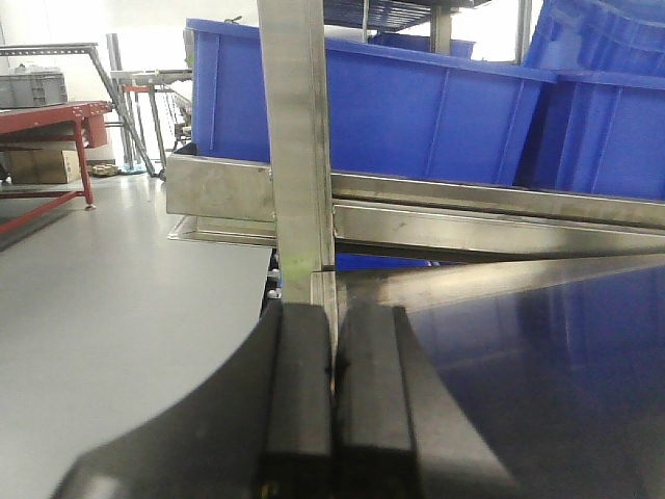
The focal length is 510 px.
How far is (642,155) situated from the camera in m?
0.64

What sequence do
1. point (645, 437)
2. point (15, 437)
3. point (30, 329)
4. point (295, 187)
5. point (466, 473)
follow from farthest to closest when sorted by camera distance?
point (30, 329), point (15, 437), point (295, 187), point (645, 437), point (466, 473)

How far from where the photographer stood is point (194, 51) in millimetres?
643

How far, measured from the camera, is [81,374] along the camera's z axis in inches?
57.88

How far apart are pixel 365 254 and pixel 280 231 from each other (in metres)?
0.10

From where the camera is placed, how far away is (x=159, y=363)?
1.52m

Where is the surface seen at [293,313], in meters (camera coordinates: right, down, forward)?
(-0.005, 0.018, 0.107)

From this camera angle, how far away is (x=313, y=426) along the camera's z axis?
7.5 cm

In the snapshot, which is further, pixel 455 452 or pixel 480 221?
pixel 480 221

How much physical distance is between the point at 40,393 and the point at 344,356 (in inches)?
61.13

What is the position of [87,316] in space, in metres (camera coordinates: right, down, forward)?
(-0.820, 0.321, 1.839)

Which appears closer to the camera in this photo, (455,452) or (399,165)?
(455,452)

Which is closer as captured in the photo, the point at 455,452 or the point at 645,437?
the point at 455,452

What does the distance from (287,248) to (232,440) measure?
1.672 ft

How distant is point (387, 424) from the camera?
0.243ft

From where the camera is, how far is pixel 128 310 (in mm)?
1876

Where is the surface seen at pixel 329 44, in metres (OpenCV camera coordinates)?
(0.013, -0.218, 0.620)

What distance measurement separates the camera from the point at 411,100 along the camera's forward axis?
661 mm

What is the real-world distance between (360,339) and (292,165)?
465 mm

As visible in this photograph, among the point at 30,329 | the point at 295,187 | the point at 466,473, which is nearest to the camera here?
the point at 466,473

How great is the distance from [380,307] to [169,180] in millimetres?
541

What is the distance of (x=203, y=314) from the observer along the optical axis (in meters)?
1.82

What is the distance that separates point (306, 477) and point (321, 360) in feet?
0.08
